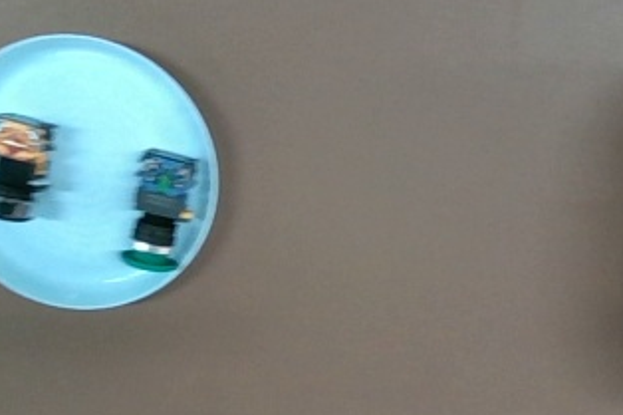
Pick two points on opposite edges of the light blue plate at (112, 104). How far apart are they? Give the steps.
True span ≈ 18.3 cm
Edge pixels: (75, 36), (75, 308)
Span in pixels = 308 - 36 = 272 px
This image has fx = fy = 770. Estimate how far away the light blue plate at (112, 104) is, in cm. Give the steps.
Depth = focal length × true span / span in pixels = 770 × 18.3 / 272 = 51.8 cm
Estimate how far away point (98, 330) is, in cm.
55.3
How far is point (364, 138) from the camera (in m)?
0.527
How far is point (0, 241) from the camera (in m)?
0.531
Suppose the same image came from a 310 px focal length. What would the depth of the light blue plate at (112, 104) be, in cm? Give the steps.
Depth = focal length × true span / span in pixels = 310 × 18.3 / 272 = 20.9 cm
